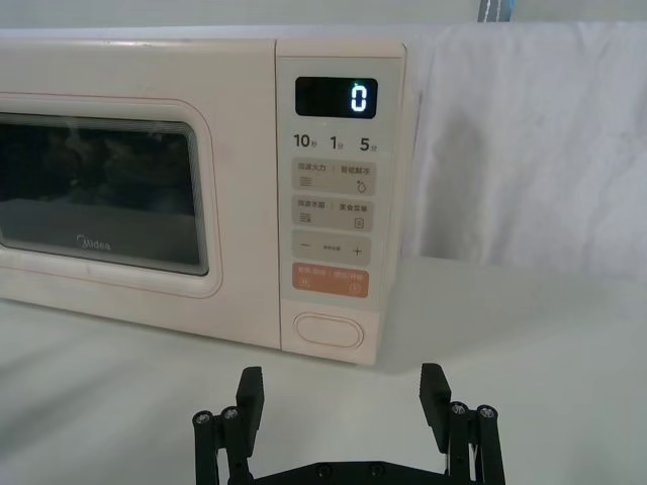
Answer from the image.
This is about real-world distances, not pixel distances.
distance from the point at (608, 76) to the point at (460, 161) is roughly 20.3cm
When the point at (460, 161) and the point at (145, 306) are compared by camera distance, the farther is the point at (460, 161).
The camera sees the point at (489, 114) at a depth of 54.8cm.
The distance between the lens and the point at (169, 82) is 27.0cm.
The camera is separated from the point at (473, 116) by 55.3cm.
